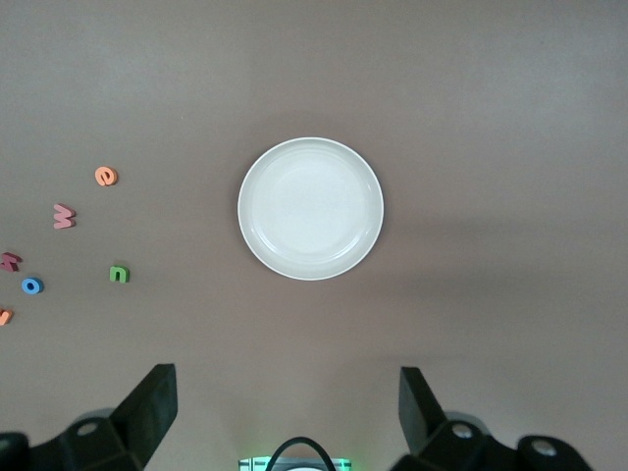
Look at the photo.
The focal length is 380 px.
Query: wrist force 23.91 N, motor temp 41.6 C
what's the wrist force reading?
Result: The wrist force is 23.91 N.
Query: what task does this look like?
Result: Unclear, maybe sorting toy letters
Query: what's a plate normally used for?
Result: It's used for serving or eating food.
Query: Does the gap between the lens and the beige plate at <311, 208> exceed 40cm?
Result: yes
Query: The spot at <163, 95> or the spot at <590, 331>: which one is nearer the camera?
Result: spot at <163, 95>
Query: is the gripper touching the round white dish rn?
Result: No, the black jaws are clear of it.
